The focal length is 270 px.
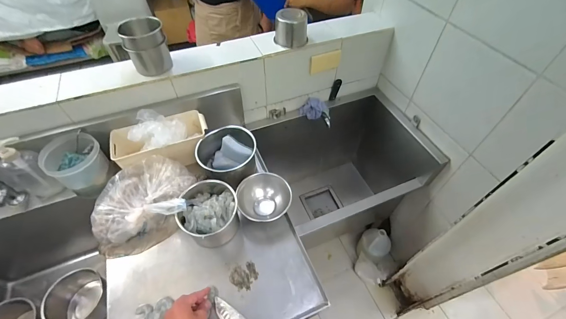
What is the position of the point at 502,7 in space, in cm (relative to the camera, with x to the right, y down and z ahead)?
(52.6, -36.5, 64.1)

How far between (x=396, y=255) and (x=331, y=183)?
513mm

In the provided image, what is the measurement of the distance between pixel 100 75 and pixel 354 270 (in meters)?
1.436

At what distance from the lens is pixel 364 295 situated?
1410mm

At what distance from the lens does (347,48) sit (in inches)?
37.51

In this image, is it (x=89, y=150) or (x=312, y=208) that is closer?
(x=89, y=150)

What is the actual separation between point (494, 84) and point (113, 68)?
3.632 feet

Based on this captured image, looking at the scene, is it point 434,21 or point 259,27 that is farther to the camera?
point 259,27

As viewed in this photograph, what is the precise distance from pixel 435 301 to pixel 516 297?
0.516 metres

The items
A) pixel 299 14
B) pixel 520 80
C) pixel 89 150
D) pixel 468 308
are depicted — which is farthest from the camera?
pixel 468 308

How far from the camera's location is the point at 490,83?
713 mm

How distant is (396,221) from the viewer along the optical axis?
134.0 centimetres

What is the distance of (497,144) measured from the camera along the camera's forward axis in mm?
748

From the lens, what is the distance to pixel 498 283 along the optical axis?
1438 mm

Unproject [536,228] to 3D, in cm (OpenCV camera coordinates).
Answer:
(62.3, 17.1, 65.6)

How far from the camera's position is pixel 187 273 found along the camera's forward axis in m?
0.700

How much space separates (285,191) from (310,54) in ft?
1.572

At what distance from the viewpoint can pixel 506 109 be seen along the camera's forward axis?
697 mm

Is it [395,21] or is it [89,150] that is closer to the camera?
[89,150]

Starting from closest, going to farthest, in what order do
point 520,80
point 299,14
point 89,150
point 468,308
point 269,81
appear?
point 520,80 → point 89,150 → point 299,14 → point 269,81 → point 468,308

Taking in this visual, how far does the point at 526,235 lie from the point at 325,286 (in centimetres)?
100.2

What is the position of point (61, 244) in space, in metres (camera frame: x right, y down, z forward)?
(-0.914, 0.348, 1.099)

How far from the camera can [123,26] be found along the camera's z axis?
0.730m
